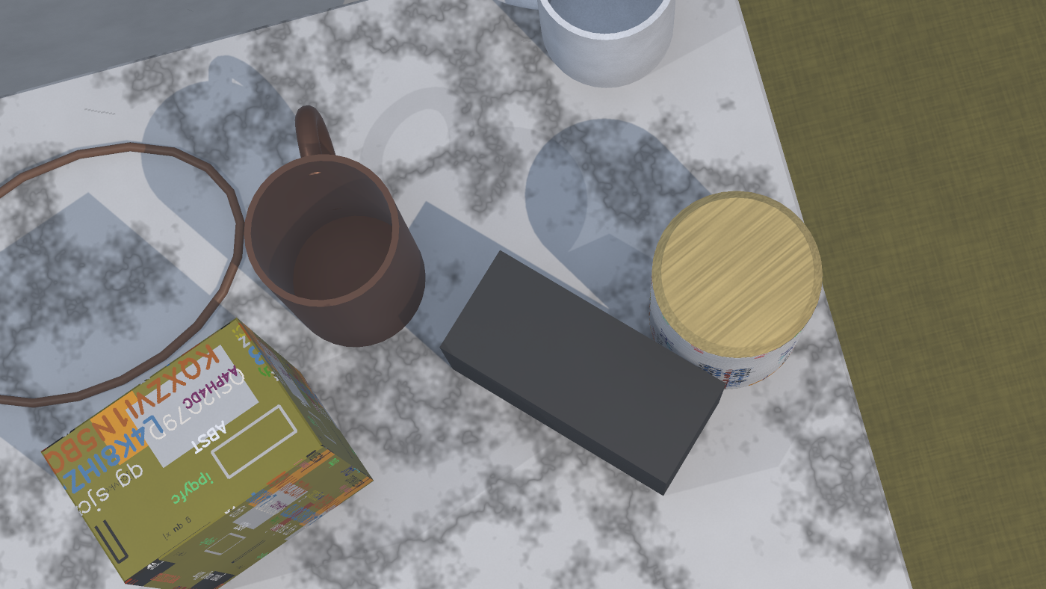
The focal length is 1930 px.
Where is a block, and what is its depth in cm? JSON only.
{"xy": [582, 372], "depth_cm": 87.3}
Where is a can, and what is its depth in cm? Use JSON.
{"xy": [734, 285], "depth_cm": 83.5}
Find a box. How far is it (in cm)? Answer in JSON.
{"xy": [206, 465], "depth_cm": 78.2}
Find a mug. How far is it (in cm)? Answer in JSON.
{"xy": [334, 244], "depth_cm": 95.7}
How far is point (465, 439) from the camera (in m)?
0.940
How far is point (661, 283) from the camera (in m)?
0.837
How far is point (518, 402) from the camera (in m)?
0.910
